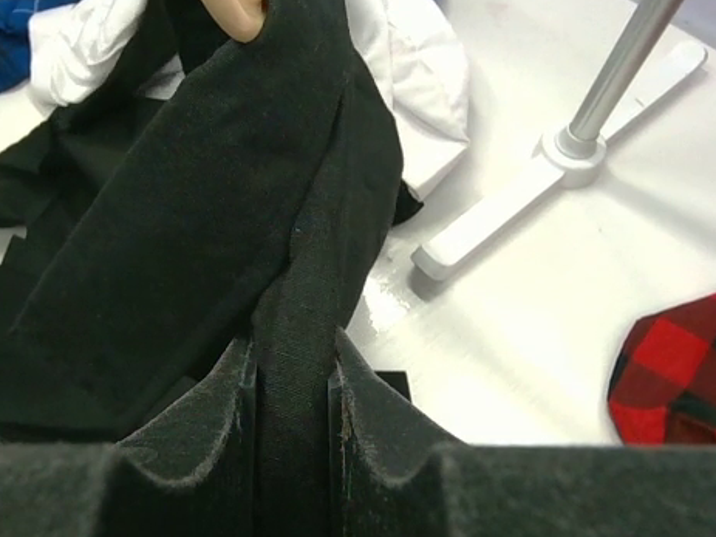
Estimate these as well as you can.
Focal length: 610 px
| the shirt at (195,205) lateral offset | Left: 1.9 cm. |
